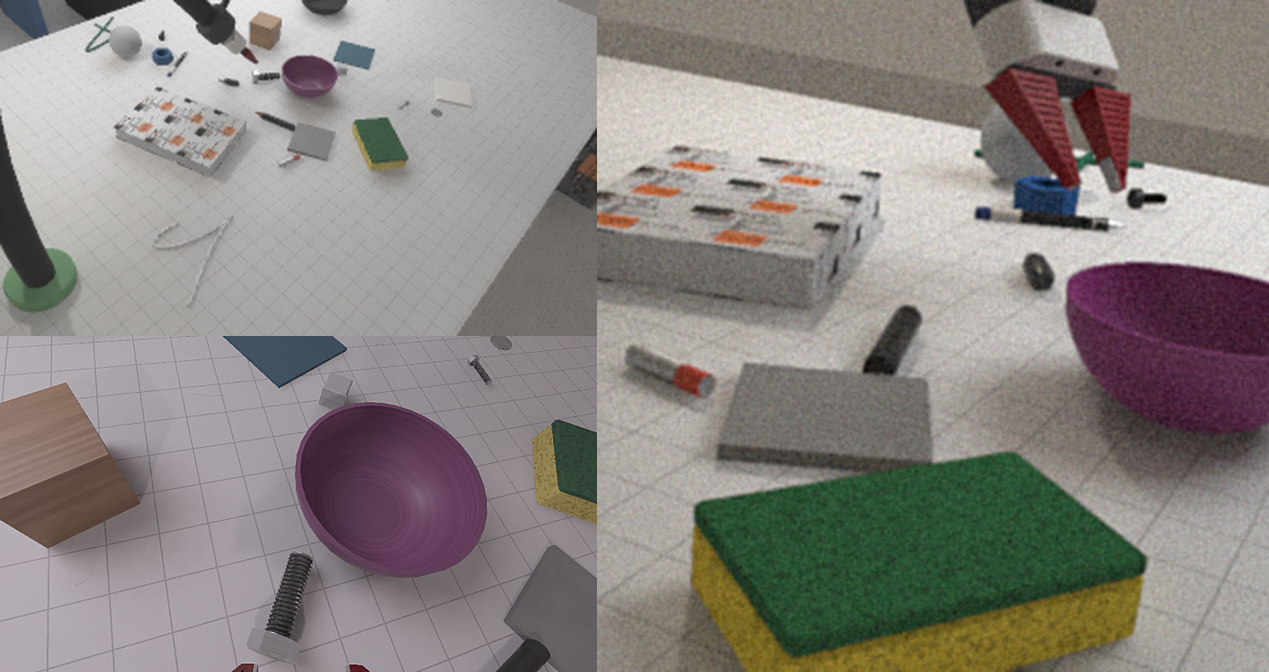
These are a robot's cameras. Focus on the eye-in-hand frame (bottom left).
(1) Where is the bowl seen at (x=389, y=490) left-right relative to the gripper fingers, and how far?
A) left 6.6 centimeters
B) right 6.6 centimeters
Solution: B) right 6.6 centimeters
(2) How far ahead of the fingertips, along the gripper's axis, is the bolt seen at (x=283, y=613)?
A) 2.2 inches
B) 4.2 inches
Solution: A) 2.2 inches
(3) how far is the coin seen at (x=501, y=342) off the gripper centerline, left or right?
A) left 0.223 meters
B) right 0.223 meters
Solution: B) right 0.223 meters
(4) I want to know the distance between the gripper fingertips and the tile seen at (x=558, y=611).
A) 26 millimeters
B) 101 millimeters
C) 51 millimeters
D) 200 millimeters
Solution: D) 200 millimeters
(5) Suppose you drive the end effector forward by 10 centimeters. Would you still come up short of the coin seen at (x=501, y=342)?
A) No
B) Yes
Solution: B) Yes
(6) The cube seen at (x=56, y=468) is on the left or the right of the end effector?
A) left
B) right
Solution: A) left
